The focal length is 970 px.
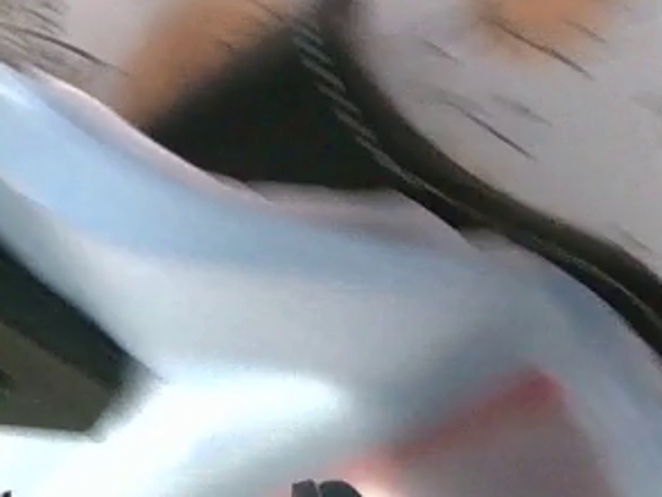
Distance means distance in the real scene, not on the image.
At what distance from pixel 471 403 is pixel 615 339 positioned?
17mm

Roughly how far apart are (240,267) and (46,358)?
0.092 feet

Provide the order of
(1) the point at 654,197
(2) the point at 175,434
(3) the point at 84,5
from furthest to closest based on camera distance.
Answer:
1. (3) the point at 84,5
2. (2) the point at 175,434
3. (1) the point at 654,197

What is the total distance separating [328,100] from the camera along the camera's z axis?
139 millimetres

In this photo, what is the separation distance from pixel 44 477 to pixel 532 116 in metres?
0.093

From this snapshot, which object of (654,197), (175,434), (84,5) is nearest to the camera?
(654,197)

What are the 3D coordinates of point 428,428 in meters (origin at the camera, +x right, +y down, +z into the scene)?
(0.011, 0.021, 0.119)

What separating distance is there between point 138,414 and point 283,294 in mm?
33

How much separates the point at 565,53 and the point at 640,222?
0.022 m

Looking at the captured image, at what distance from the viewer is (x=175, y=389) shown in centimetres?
13.4

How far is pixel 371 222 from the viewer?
12.7 cm

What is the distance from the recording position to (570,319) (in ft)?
0.370

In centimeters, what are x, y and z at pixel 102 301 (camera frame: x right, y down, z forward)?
(-3.0, 0.7, 12.6)

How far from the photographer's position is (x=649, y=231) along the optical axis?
4.53 inches

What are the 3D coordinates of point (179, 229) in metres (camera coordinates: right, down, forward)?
(-0.019, -0.002, 0.122)

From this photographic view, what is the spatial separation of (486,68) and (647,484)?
2.03 inches

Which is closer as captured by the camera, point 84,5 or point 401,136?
point 401,136

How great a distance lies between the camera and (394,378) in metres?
0.120

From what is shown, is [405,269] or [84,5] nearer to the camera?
[405,269]

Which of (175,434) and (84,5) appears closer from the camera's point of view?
(175,434)

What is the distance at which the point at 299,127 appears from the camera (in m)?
0.141

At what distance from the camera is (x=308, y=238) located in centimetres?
12.3

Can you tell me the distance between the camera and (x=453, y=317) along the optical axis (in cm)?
11.6
